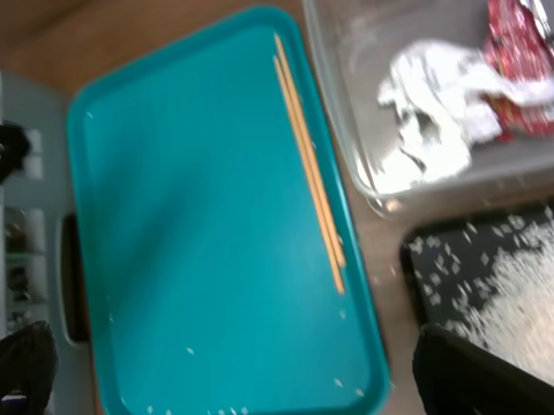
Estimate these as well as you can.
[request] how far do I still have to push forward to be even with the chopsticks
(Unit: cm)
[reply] 27.5
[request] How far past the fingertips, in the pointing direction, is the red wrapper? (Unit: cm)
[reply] 23.0
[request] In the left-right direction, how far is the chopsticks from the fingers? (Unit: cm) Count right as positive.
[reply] +7.1
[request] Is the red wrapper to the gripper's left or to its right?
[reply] right
